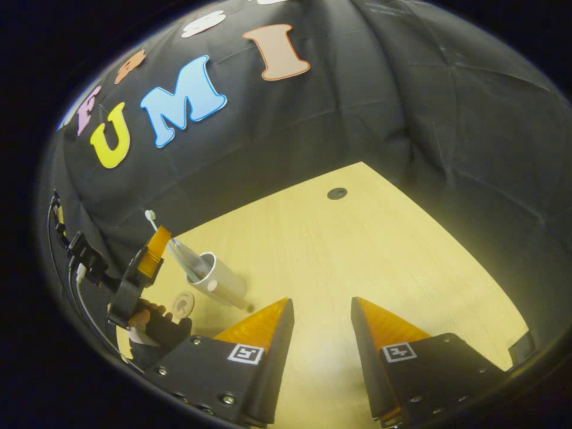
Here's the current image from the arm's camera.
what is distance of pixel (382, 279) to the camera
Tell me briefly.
Looks like 254 millimetres.

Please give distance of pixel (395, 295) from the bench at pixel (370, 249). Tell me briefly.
Somewhere around 110 millimetres.

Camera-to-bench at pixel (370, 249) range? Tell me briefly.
Approximately 311 millimetres.

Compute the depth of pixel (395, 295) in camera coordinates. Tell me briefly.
It's roughly 220 millimetres from the lens.

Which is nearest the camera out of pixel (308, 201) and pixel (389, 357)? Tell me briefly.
Pixel (389, 357) is closest.

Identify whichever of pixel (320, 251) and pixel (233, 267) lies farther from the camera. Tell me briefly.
The more distant is pixel (233, 267).

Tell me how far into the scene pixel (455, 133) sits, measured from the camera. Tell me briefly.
322 millimetres, roughly.

